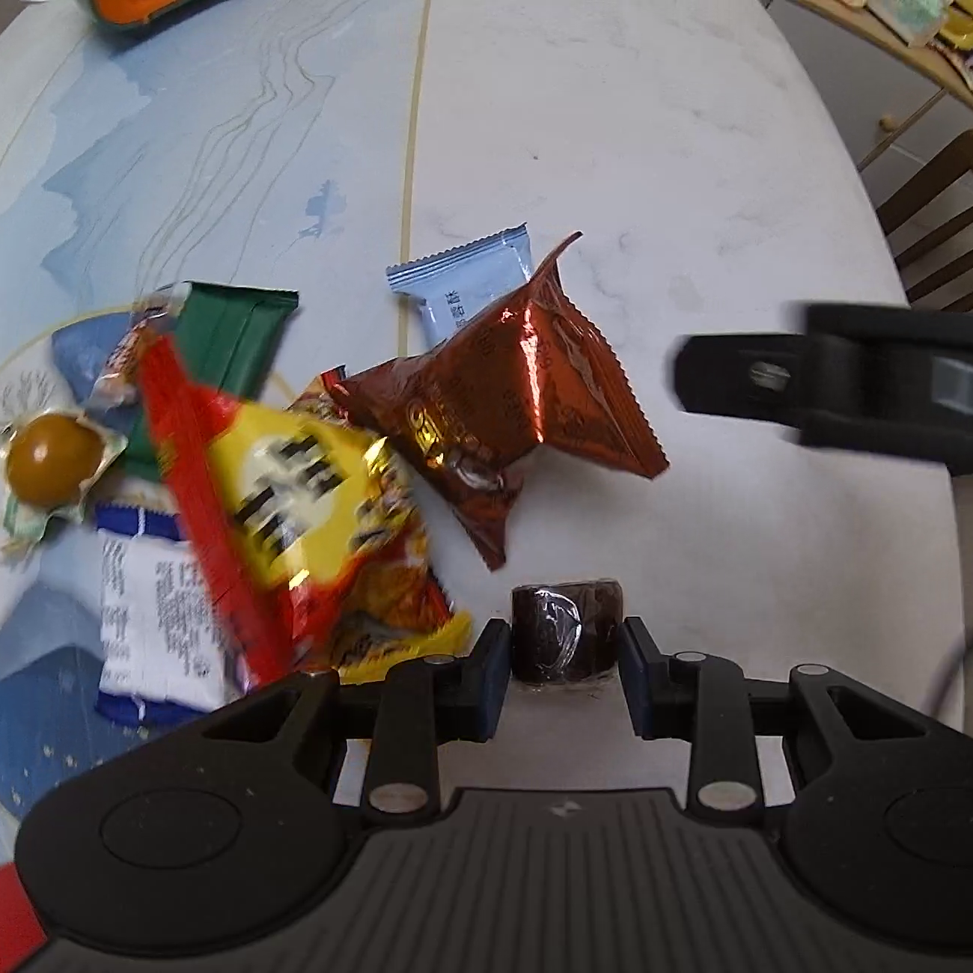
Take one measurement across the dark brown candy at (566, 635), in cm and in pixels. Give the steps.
True size: about 2.6 cm
Edge pixels: (564, 583), (569, 682)
Size in pixels = sqrt((569 - 564)^2 + (682 - 583)^2) = 99 px
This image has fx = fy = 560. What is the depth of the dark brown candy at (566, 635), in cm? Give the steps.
Depth = focal length * true size / size in pixels = 560 * 2.6 / 99 = 14.7 cm
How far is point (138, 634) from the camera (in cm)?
15.2
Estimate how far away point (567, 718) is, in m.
0.206
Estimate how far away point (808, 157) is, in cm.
31.5
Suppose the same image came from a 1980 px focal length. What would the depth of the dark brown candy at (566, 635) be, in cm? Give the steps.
Depth = focal length * true size / size in pixels = 1980 * 2.6 / 99 = 52.0 cm
